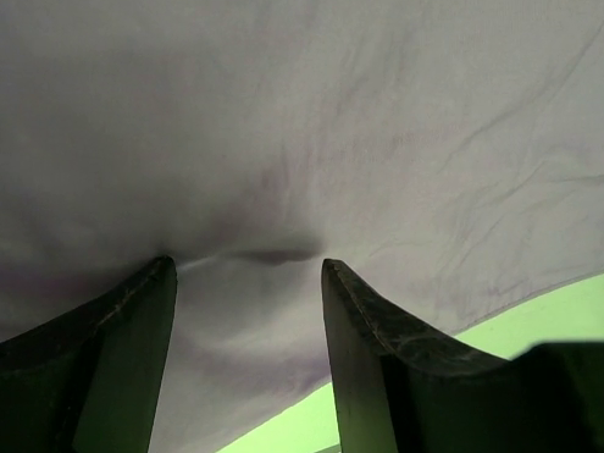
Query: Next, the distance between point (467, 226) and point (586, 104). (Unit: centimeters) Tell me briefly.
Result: Close to 6.1 centimeters.
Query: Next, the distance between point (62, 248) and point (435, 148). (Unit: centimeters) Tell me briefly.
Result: Close to 11.6 centimeters.
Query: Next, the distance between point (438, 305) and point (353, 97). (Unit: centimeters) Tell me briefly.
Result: Close to 13.4 centimeters.
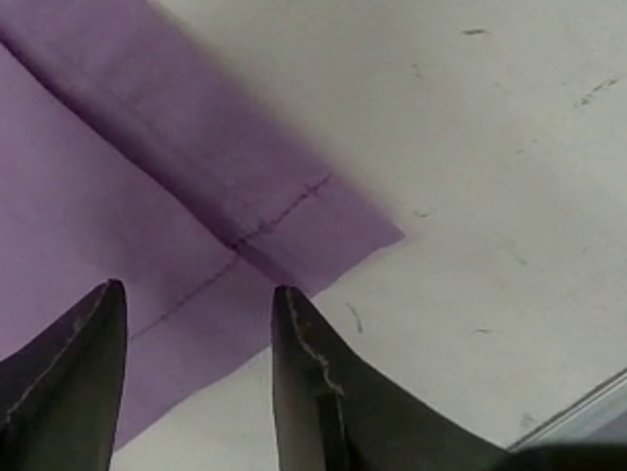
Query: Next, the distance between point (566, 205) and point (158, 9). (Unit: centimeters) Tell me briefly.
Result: Close to 8.2 centimeters.
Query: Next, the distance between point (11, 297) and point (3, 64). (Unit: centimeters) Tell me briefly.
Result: Close to 5.7 centimeters.
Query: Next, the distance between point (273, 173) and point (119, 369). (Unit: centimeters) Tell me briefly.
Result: Close to 4.6 centimeters.
